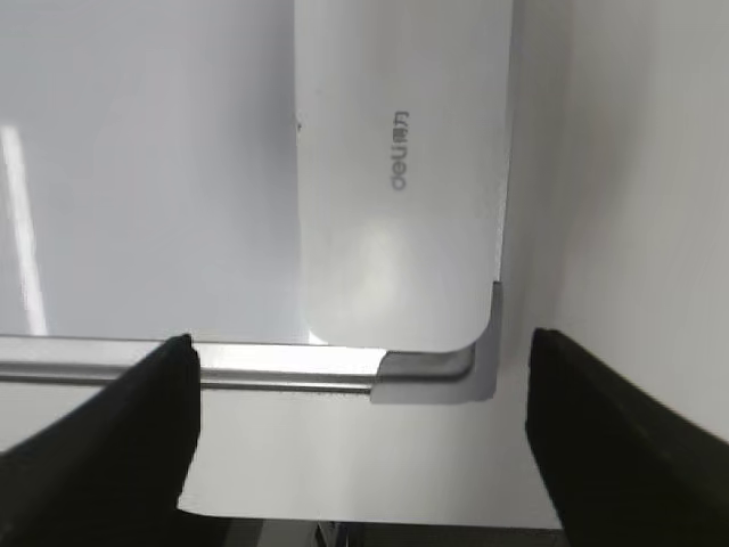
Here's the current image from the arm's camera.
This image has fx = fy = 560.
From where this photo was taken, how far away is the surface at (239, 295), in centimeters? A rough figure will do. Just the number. 21
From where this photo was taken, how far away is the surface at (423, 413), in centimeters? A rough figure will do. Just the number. 23
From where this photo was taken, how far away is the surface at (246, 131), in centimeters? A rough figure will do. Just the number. 20
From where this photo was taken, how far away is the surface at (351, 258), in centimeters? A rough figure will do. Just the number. 19
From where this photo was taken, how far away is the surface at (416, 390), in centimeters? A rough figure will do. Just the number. 22
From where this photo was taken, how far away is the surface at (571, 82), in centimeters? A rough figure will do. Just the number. 20
